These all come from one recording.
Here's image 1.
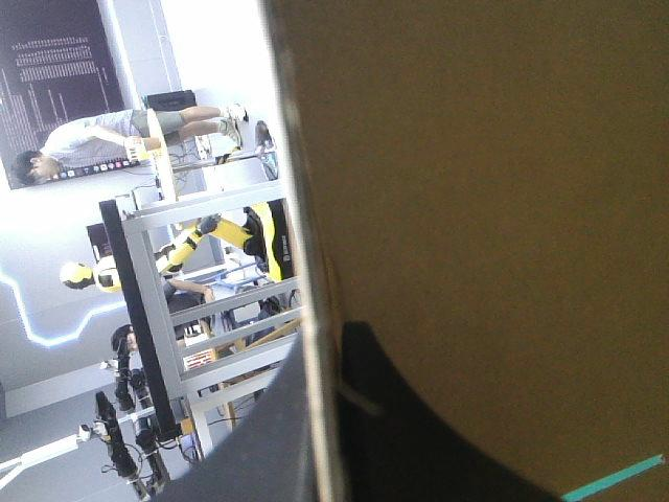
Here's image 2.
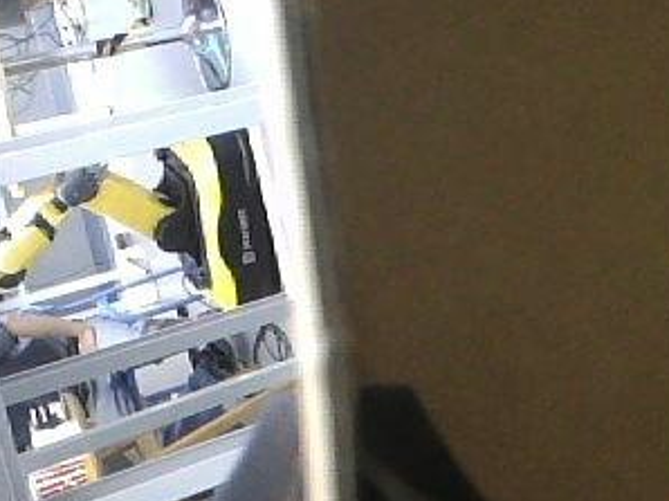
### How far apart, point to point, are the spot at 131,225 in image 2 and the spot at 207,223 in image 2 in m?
Straight line: 0.35 m.

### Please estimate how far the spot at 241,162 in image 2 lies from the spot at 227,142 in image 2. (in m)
I get 0.07 m.

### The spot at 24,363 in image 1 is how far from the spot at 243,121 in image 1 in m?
~2.55 m

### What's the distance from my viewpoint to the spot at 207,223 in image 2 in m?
Looks like 3.17 m.

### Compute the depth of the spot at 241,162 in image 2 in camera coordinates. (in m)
About 3.05 m from the camera.

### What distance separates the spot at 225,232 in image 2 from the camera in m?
About 3.15 m from the camera.

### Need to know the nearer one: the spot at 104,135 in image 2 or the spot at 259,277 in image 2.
The spot at 104,135 in image 2 is in front.

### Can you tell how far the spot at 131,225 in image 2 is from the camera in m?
About 3.40 m from the camera.

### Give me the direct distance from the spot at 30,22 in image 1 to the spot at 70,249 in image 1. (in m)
About 1.69 m, straight-line.

